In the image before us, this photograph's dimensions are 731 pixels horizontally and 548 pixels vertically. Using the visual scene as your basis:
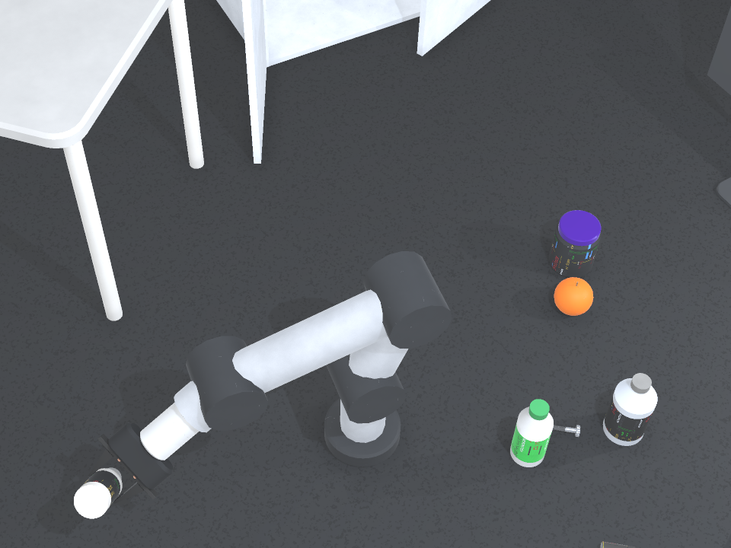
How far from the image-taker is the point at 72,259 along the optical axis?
2.073 metres

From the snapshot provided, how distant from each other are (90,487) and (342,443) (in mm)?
397

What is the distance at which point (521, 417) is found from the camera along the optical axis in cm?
177.1

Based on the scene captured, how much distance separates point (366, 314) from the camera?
1588mm

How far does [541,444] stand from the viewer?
70.12 inches

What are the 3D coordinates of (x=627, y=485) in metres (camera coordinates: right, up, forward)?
(0.415, -0.335, 1.821)

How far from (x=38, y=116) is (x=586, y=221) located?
946mm

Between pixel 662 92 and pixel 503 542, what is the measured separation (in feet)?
3.565

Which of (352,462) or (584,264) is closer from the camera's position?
(352,462)

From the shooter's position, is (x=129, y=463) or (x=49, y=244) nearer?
(x=129, y=463)

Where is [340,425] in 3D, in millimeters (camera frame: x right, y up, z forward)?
(-40, -243, 1834)

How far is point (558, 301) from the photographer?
1996 mm

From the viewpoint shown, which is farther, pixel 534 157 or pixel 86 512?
pixel 534 157

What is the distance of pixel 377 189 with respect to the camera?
2197 millimetres

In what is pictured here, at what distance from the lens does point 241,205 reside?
85.16 inches

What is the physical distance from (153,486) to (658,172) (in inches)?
45.81

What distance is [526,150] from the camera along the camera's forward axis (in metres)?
2.271
